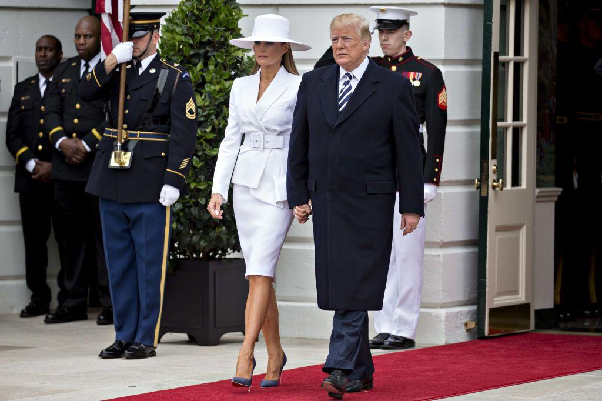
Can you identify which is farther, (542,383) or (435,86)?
(435,86)

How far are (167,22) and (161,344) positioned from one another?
6.93ft

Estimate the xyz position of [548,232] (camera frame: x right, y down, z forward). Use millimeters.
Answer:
(1868, 241, 18609)

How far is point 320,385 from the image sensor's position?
1264 cm

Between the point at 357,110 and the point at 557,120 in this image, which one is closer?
the point at 357,110

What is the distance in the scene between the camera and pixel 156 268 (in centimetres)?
1475

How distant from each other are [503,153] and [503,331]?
1.23m

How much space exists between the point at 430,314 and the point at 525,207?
1374 mm

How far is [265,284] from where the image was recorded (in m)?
12.4

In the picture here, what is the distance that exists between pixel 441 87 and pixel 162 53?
1829 mm

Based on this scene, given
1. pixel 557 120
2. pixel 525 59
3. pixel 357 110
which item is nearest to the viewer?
pixel 357 110

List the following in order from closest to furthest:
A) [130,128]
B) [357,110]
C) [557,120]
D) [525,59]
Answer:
1. [357,110]
2. [130,128]
3. [525,59]
4. [557,120]

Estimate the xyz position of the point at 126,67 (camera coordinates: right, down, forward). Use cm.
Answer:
(-104, -79, 1472)

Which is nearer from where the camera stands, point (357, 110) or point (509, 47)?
point (357, 110)

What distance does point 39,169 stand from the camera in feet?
62.5

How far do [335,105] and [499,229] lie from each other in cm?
513

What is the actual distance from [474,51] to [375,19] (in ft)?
3.13

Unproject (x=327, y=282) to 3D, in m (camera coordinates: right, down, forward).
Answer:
(0.13, 0.40, 11.98)

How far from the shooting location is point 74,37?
741 inches

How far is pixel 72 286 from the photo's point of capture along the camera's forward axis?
1877 centimetres

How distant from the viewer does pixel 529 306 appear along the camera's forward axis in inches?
695

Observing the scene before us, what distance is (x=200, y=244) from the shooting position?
15766 millimetres

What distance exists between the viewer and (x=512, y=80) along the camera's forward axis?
17.2 meters
